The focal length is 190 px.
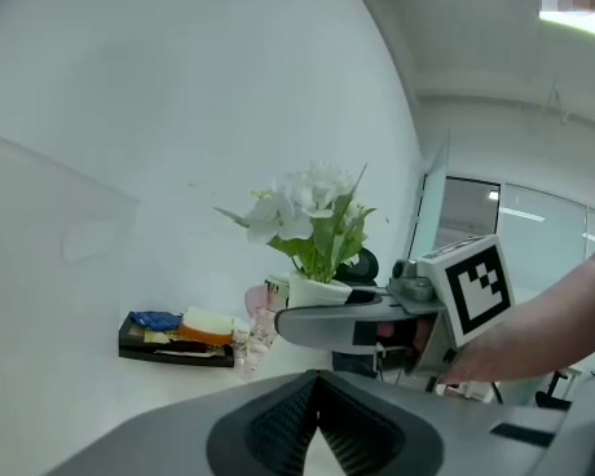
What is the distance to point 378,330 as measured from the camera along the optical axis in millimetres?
134

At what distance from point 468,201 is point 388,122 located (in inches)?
61.52

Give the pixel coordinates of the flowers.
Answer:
(311, 220)

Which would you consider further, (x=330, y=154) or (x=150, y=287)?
(x=330, y=154)

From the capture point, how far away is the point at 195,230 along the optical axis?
43.7cm

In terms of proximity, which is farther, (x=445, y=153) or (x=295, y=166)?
(x=445, y=153)

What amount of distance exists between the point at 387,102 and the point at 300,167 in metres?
0.998

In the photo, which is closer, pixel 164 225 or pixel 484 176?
pixel 164 225

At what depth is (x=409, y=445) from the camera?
0.031 m

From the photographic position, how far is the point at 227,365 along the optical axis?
0.281 meters

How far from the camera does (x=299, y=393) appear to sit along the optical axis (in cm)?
7.3

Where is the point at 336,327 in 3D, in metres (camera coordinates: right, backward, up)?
(0.030, -0.136, -0.068)

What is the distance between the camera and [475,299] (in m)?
0.102

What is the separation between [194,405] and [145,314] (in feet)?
1.259

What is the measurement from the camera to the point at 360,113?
0.897m

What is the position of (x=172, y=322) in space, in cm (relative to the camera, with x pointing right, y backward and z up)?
(-24.6, -32.3, -15.5)

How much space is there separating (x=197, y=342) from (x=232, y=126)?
1.601 ft

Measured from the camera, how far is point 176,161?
0.384 m
